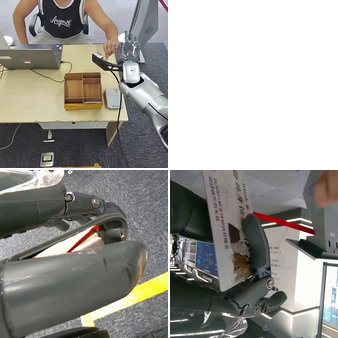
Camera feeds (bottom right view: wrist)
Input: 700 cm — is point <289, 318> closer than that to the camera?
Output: yes
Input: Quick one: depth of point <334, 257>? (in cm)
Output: The camera is 106 cm from point <334, 257>.
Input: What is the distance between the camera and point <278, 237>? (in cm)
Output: The depth is 355 cm.
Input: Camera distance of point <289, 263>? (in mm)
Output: Around 3212 mm.
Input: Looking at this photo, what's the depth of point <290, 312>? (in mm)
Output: Maybe 3047 mm.
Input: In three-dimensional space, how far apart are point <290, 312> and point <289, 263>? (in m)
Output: I'd say 0.99 m.
